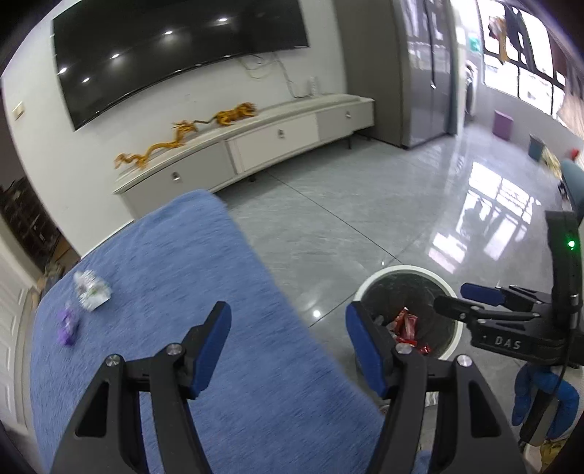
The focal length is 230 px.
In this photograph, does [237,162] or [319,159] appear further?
[319,159]

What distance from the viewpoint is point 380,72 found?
1.179m

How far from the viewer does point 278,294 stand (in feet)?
0.785

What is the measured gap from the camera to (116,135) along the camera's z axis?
878 millimetres

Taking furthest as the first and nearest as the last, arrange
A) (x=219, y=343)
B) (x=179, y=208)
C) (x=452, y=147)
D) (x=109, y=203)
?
1. (x=452, y=147)
2. (x=109, y=203)
3. (x=179, y=208)
4. (x=219, y=343)

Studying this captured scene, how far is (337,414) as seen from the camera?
14.2 centimetres

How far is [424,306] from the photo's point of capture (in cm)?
48.1

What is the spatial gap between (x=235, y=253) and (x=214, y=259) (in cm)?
3.0

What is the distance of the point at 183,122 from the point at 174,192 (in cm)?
41.3

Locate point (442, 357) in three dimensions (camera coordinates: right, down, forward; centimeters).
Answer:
(28.7, 20.9, 30.7)

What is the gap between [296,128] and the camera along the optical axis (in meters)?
1.234

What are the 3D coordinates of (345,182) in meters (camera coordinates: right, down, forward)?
(0.327, -0.368, 1.241)

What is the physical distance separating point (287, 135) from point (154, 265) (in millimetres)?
1179

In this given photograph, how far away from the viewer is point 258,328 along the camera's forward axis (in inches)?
8.29

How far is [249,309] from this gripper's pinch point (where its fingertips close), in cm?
11.1

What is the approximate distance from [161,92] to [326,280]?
1.327m

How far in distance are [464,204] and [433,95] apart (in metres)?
1.070

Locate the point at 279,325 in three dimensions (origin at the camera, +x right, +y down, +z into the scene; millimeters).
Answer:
(-10, 78, 210)

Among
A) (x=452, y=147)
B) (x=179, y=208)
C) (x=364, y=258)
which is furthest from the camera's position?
(x=452, y=147)

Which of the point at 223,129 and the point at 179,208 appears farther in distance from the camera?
the point at 223,129

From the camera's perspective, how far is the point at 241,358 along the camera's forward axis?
190 millimetres

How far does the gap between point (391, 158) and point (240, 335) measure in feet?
5.250

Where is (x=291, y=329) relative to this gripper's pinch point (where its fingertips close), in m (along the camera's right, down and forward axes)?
(0.002, 0.046, 0.075)

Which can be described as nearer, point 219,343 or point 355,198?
point 219,343

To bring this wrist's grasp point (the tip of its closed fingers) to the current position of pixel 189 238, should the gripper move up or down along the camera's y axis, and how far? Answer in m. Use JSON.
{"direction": "up", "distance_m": 0.047}

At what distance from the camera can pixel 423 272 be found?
0.450 meters

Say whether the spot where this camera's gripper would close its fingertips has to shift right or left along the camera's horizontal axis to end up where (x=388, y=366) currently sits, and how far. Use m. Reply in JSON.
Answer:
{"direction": "right", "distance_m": 0.037}
